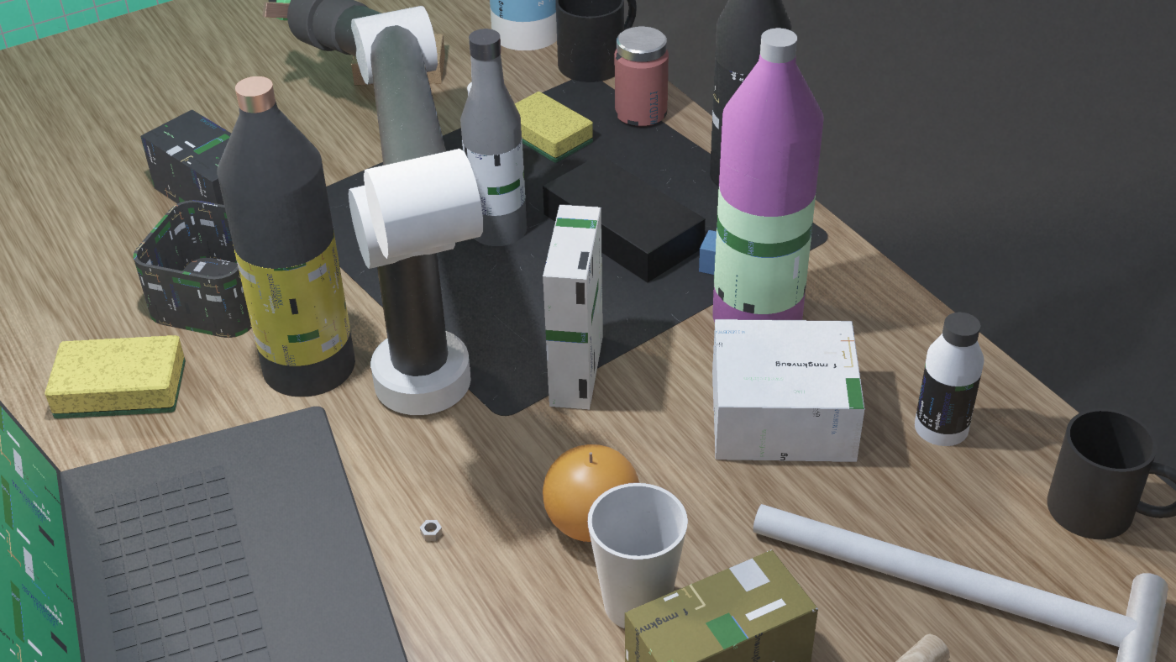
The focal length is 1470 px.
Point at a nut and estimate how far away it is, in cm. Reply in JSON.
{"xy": [431, 526], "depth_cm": 124.9}
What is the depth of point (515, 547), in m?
1.235
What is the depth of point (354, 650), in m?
1.146
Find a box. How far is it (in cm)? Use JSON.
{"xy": [629, 217], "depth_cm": 150.5}
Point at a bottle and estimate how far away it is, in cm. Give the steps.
Location: (494, 144)
Edge pixels: (462, 139), (521, 135)
Size in the image = √((521 - 462)² + (139 - 135)²) = 59 px
True size ≈ 5.8 cm
Distance from the camera = focal length · true size / size in the image = 1470 · 5.8 / 59 = 144.5 cm
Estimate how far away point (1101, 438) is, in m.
1.246
